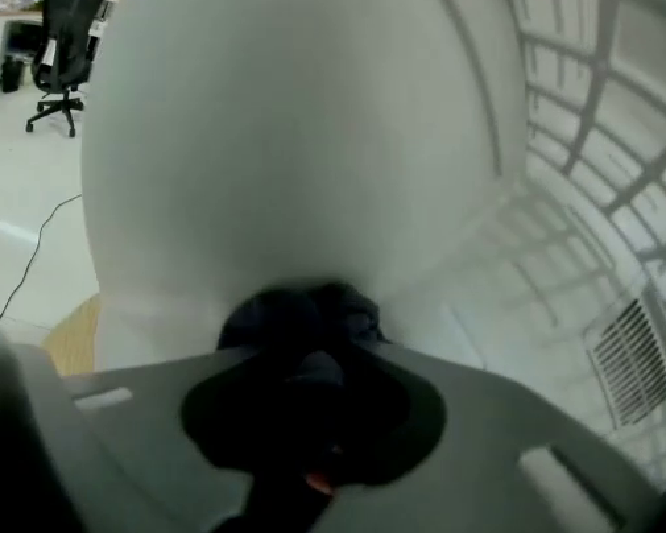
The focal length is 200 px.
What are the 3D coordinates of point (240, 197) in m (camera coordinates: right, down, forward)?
(-0.033, -0.024, 0.063)

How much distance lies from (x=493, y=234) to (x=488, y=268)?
25 mm

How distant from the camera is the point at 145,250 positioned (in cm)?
6.2

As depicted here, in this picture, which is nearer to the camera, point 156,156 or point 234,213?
point 156,156

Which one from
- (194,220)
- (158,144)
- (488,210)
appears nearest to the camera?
(158,144)

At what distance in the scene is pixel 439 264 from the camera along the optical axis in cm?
14.7

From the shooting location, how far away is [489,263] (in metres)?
0.127

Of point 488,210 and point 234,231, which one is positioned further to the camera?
point 488,210

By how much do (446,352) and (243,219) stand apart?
0.164 metres

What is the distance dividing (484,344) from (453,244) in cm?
7.7

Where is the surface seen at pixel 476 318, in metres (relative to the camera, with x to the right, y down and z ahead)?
(0.104, 0.040, 0.129)

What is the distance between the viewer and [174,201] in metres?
0.055

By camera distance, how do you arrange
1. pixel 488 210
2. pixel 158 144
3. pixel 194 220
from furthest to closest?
pixel 488 210 → pixel 194 220 → pixel 158 144

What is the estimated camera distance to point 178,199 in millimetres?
55

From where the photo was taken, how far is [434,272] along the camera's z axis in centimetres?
14.9

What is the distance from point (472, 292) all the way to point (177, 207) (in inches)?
7.07

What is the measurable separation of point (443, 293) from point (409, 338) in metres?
0.045

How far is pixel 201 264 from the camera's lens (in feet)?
0.249

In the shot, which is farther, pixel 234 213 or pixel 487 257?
pixel 487 257

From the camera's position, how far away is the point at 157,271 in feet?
0.229

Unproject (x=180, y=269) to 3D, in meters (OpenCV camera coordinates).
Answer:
(-0.067, 0.003, 0.074)

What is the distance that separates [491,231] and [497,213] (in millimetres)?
15

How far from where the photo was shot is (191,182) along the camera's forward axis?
0.053 meters
